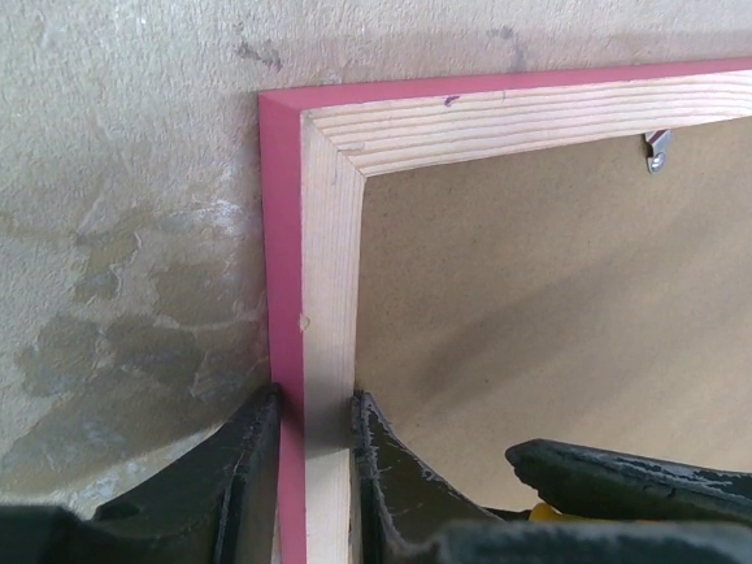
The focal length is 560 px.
Please say whether the small metal clip seen at (656, 139) lies to the right of the robot's hand.
(A) No
(B) Yes

B

Teleop check — nudging the hand 0.03 metres forward, would it still be short of the small metal clip seen at (656, 139)?
(A) Yes
(B) No

A

